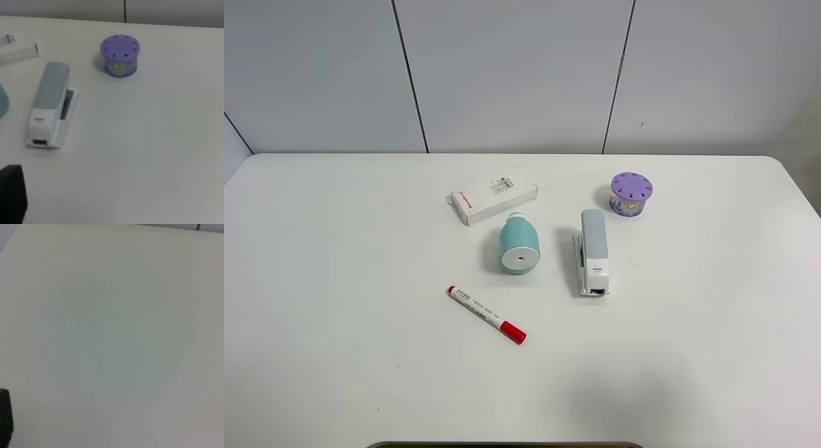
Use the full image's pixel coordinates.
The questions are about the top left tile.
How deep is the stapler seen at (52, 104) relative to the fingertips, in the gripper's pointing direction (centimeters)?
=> Approx. 28.8 centimeters
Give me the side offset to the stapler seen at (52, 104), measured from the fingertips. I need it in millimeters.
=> 119 millimeters to the left
